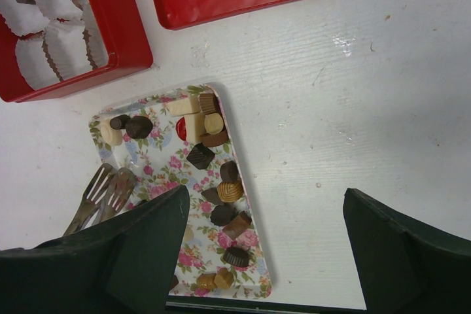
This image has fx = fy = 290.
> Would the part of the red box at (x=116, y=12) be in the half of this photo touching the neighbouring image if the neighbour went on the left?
yes
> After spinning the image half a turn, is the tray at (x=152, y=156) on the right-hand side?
yes
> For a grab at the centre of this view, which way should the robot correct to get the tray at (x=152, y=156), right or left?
left
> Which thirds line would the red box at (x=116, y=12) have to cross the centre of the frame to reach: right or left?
right
